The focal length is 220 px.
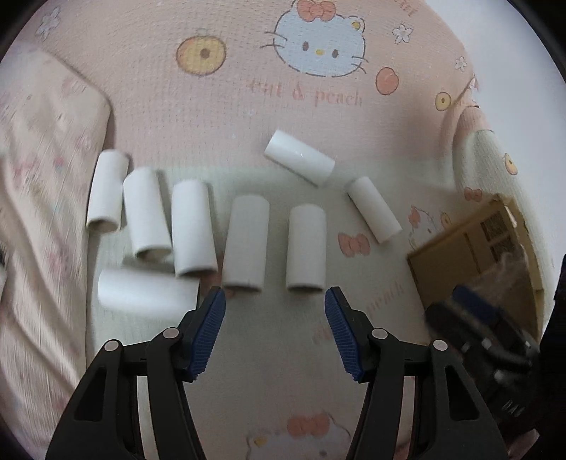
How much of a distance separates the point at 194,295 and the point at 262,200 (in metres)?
0.12

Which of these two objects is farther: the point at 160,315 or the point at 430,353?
the point at 160,315

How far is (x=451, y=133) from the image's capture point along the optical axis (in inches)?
14.96

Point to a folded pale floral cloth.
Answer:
(42, 169)

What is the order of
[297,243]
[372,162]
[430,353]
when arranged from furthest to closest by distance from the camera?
1. [372,162]
2. [297,243]
3. [430,353]

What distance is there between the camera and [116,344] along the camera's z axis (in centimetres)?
6.2

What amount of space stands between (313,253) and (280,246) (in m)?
0.04

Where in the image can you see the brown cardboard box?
(471, 254)

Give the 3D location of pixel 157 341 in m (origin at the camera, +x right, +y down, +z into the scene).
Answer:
(-0.049, 0.041, 0.067)

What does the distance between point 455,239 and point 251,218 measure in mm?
267

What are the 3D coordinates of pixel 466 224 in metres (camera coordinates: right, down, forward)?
(0.246, -0.016, 0.213)

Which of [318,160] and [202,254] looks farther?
[318,160]

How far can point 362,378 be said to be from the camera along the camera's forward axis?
0.206 ft

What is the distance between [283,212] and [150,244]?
16.3 cm

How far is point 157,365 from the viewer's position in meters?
0.06

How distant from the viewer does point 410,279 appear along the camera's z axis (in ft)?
0.94

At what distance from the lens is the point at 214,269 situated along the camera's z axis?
0.19 meters

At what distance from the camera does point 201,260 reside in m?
0.19

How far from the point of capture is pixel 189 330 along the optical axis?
0.08 meters
